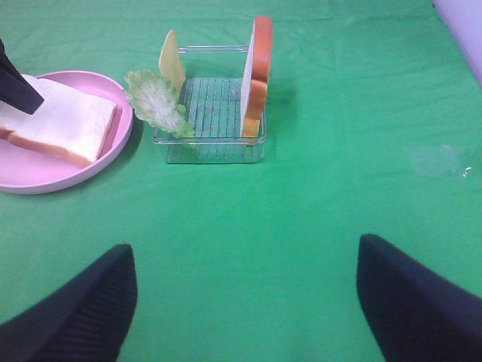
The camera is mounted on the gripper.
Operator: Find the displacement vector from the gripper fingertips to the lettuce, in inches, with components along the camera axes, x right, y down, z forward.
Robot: (-4.1, -4.6, 12.9)
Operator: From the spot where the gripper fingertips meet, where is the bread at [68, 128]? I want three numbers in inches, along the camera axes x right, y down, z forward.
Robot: (-8.4, -3.1, 13.7)
